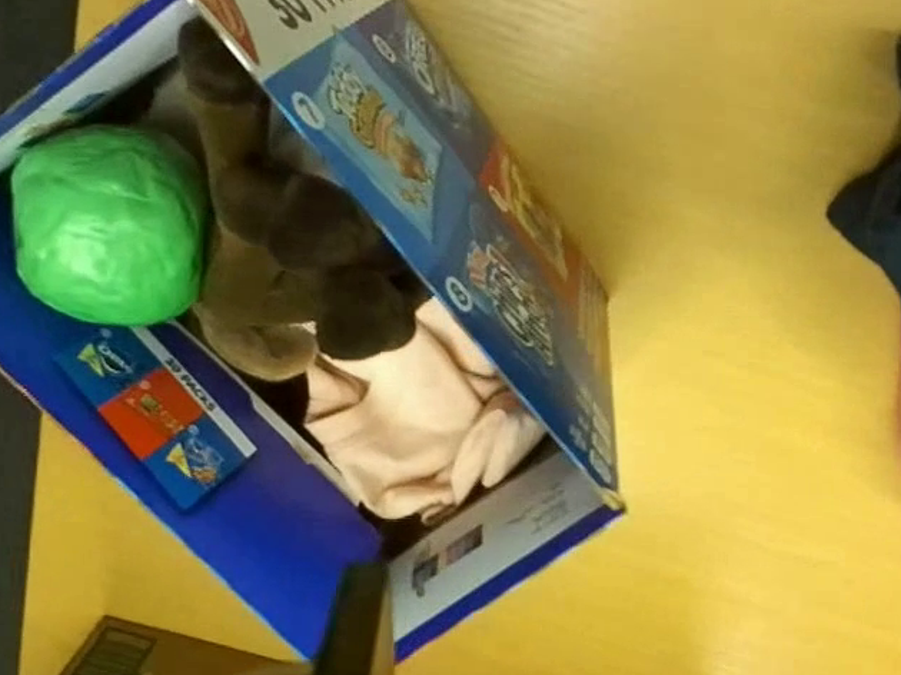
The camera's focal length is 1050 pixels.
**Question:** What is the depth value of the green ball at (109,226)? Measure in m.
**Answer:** The depth is 0.379 meters.

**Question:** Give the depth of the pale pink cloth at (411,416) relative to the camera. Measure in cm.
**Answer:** I'd say 49.8 centimeters.

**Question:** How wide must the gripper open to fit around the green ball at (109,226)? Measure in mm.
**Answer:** About 68 millimeters across.

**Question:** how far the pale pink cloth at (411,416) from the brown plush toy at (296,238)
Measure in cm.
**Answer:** Approximately 16.1 centimeters.

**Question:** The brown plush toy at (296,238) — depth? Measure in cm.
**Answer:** 34.7 centimeters, roughly.

